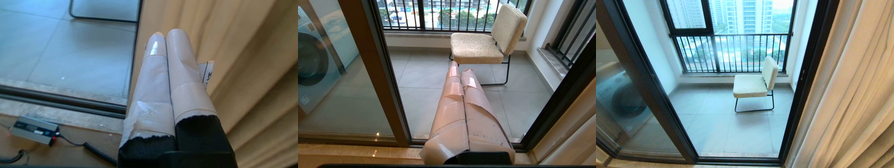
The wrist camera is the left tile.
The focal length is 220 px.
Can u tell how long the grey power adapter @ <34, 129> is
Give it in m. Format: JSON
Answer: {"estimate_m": 0.235}
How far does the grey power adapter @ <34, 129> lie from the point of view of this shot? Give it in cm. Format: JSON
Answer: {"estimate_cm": 112.4}
